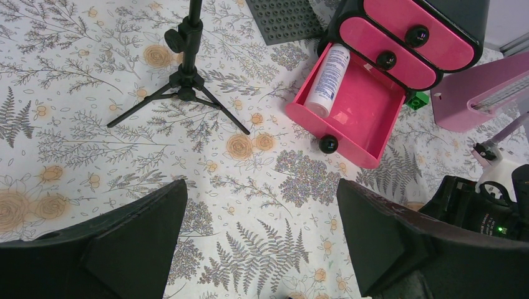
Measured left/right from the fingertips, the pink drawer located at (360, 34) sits 151 millimetres to the right.
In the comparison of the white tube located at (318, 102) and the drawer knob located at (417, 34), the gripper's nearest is the white tube.
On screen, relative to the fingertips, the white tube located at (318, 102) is higher.
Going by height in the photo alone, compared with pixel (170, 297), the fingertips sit higher.
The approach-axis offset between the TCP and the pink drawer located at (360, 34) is 329 millimetres.
